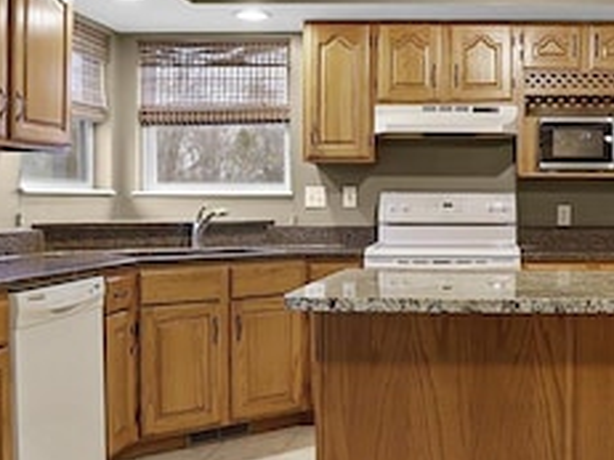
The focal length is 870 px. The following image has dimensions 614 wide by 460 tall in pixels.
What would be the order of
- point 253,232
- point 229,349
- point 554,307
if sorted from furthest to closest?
point 253,232
point 229,349
point 554,307

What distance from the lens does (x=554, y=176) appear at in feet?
15.3

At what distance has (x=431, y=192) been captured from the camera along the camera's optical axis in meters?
4.97

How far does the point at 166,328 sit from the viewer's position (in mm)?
4149

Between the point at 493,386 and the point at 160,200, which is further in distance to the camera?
the point at 160,200

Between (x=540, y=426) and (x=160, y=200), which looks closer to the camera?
(x=540, y=426)

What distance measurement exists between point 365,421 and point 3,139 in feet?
6.51

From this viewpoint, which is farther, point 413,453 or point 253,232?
point 253,232

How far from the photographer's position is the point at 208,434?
4445 mm

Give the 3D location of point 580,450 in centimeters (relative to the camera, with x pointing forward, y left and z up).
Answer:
(230, -75, -61)

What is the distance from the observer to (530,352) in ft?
7.62

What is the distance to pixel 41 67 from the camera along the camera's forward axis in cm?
388

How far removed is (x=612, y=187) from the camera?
478 cm

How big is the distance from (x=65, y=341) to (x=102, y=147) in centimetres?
210

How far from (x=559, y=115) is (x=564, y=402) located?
256 centimetres

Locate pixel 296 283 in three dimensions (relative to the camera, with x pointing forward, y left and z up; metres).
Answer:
(4.52, 0.03, -0.27)

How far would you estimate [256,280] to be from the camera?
4.40 meters

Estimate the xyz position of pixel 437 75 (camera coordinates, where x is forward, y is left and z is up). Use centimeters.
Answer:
(463, -71, 83)

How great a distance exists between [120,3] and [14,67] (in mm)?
1093

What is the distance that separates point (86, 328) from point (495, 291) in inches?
73.1

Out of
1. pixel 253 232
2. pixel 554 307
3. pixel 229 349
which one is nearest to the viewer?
pixel 554 307

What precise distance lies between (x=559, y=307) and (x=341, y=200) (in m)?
3.11

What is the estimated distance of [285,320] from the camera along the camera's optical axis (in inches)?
175
